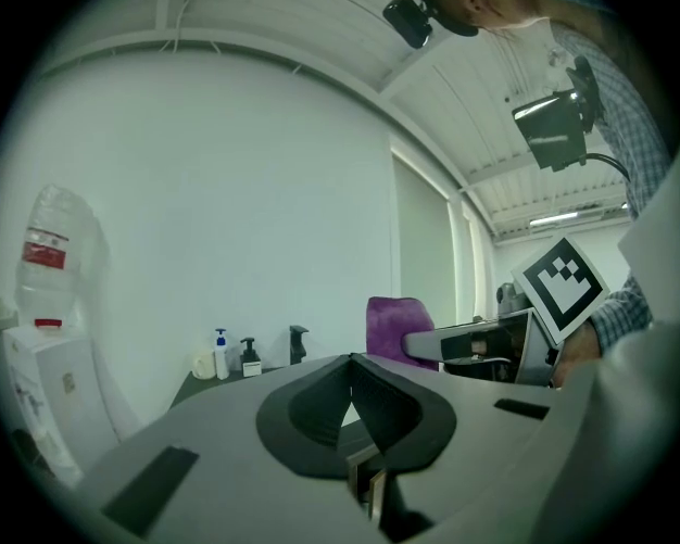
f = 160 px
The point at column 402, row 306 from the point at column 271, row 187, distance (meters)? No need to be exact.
0.84 meters
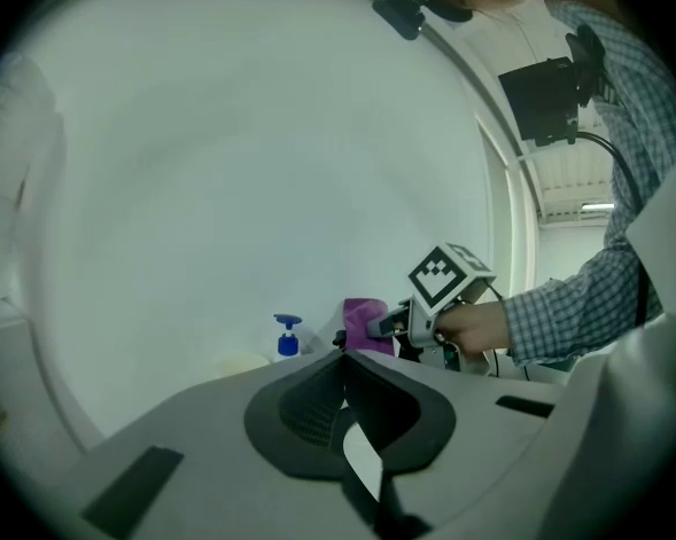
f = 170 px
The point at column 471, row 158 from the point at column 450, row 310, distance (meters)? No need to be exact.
1.02 meters
